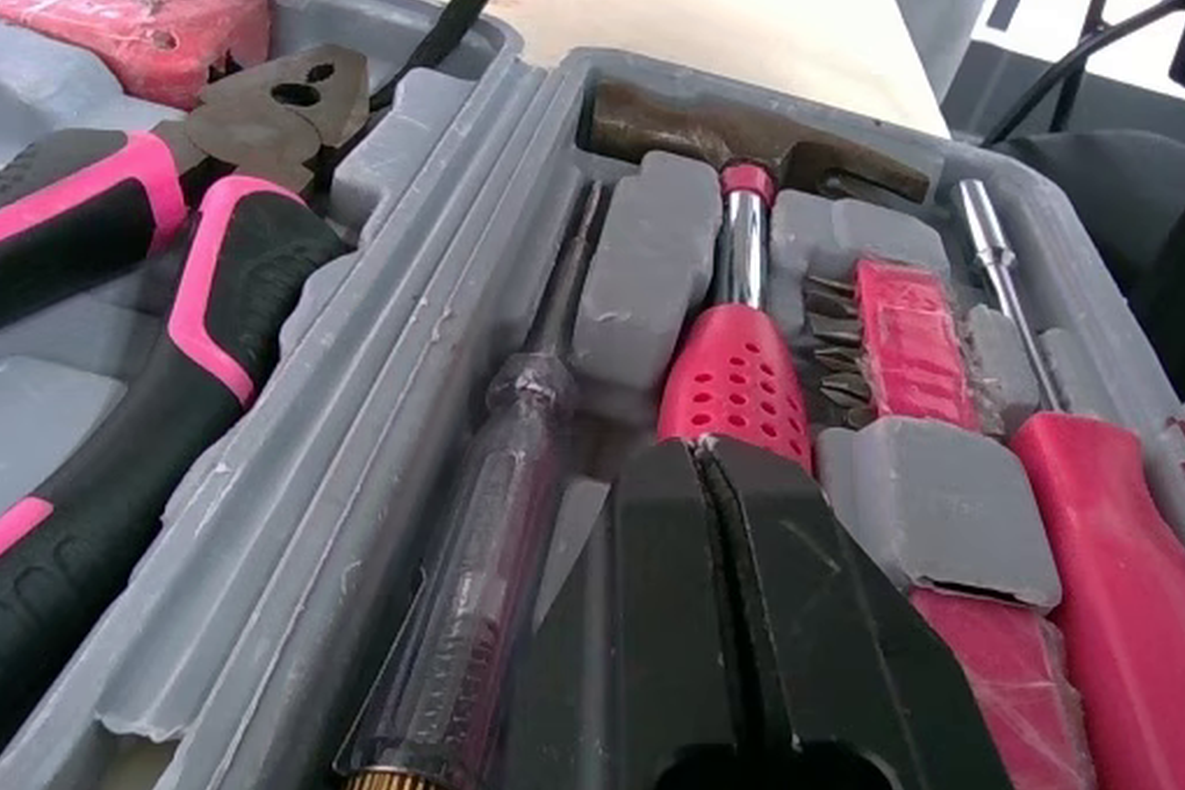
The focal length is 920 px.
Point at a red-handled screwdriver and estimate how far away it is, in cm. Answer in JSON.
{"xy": [733, 382], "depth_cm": 12.7}
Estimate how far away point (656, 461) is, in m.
0.095
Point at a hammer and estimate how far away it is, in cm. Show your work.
Pixel: (628, 121)
Opposite edges: (585, 114), (926, 177)
Apparent size = sqrt((926 - 585)^2 + (177 - 114)^2) = 347 px
Actual size: about 7.6 cm
Distance from the camera = focal length * actual size / apparent size = 920 * 7.6 / 347 = 20.1 cm
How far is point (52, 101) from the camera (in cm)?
14.8
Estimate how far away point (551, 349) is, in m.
0.134
